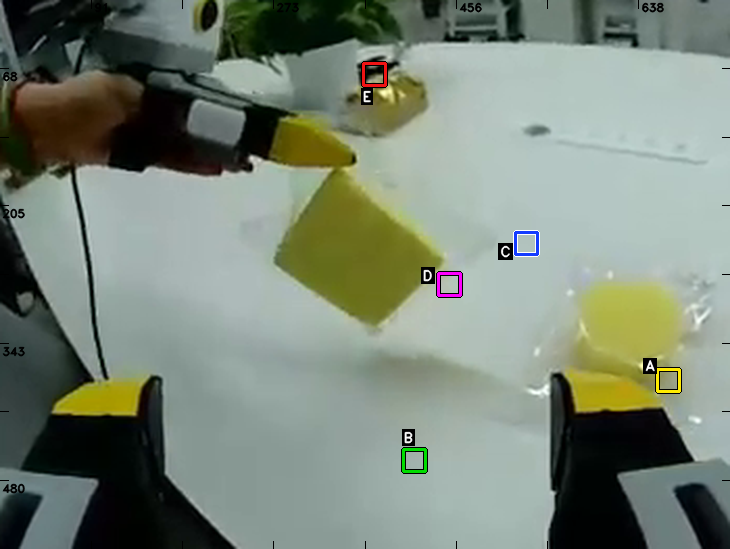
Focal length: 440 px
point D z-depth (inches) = 15
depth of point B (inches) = 10
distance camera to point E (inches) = 38
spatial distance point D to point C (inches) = 3
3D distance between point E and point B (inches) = 36
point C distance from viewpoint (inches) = 16
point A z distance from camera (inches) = 10
